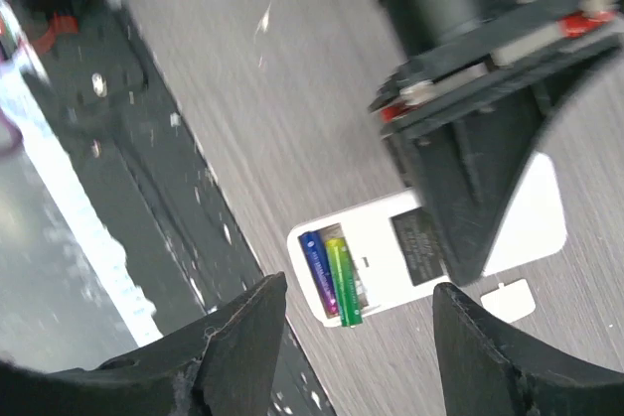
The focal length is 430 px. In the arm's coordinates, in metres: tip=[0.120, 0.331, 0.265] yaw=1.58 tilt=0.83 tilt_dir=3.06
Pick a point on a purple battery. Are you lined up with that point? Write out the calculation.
Purple battery: pixel (312, 243)
Spot straight below the gripper: (347, 268)
Gap right in the image ≈ -0.017 m
Gap up in the image ≈ 0.012 m
Image right, in the arm's axes = (cos(yaw), sin(yaw)) = (cos(1.58), sin(1.58)) = (-0.009, 1.000)
Image up, in the arm's axes = (-sin(yaw), cos(yaw)) = (-1.000, -0.009)
Move = gap right × image right + gap up × image up = -0.017 × (-0.009, 1.000) + 0.012 × (-1.000, -0.009) = (-0.012, -0.017) m
Target = tip + move = (0.120, 0.331) + (-0.012, -0.017) = (0.108, 0.314) m
Length of the move = √((-0.012)² + (-0.017)²) = 0.021 m
Lined up (within 0.02 m)? 0.021 ≥ 0.02, so no
